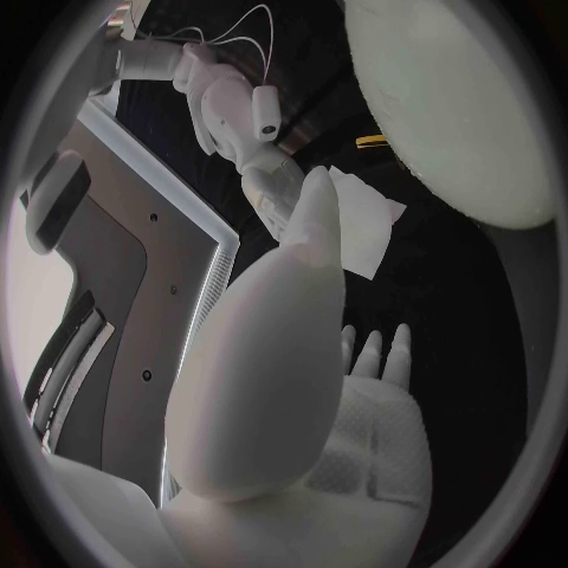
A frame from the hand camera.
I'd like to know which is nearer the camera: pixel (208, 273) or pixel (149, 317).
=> pixel (149, 317)
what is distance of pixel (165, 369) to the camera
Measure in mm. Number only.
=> 990
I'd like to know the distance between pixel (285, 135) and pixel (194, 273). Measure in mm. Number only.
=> 1168
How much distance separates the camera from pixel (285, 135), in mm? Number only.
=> 944
